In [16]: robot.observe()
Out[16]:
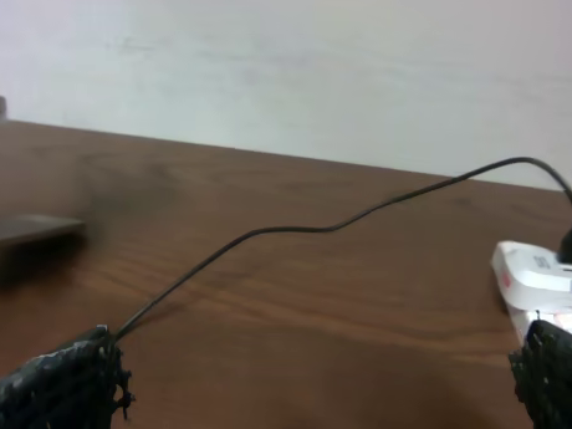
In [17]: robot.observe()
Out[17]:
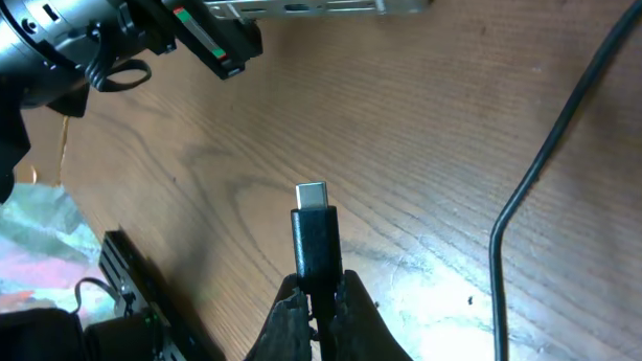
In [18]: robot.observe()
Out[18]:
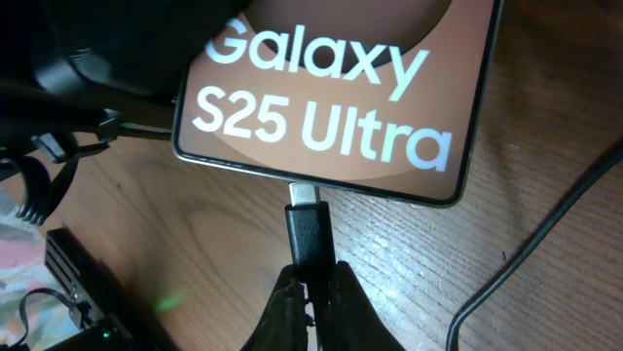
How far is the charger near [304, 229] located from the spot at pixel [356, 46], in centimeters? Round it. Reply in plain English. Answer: distance from the charger near [304, 229] to the spot at pixel [356, 46] is roughly 5 centimetres
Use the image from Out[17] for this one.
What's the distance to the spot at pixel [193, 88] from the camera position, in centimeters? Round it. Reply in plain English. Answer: Seen from the camera, the spot at pixel [193, 88] lies at a depth of 40 centimetres.
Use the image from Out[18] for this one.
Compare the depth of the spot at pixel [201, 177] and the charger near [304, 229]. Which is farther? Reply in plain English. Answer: Of the pair the spot at pixel [201, 177] and the charger near [304, 229], the one farther out is the spot at pixel [201, 177].
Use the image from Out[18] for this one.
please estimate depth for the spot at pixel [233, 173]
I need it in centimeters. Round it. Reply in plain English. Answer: Along the camera's viewing axis, the spot at pixel [233, 173] is 26 centimetres out.
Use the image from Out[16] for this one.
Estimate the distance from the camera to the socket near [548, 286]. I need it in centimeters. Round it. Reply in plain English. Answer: The socket near [548, 286] lies at roughly 30 centimetres from the camera.
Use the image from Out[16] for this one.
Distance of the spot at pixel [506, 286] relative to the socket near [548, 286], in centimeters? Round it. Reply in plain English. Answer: The distance of the socket near [548, 286] from the spot at pixel [506, 286] is about 3 centimetres.
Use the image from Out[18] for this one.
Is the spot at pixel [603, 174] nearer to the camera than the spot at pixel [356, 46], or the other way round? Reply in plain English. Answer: For the spot at pixel [356, 46] versus the spot at pixel [603, 174], closer to the camera is the spot at pixel [356, 46].
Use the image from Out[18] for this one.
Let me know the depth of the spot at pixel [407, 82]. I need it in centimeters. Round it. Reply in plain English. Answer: The range from the camera to the spot at pixel [407, 82] is 7 centimetres.
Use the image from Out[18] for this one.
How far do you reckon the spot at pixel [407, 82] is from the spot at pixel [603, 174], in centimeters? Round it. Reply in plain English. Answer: The estimated distance from the spot at pixel [603, 174] to the spot at pixel [407, 82] is 13 centimetres.
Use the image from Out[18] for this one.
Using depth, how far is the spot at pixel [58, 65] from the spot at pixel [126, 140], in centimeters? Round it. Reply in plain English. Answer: The spot at pixel [58, 65] and the spot at pixel [126, 140] are 32 centimetres apart.
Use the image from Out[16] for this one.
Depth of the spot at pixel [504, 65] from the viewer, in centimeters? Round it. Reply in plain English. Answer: The distance between the lens and the spot at pixel [504, 65] is 49 centimetres.
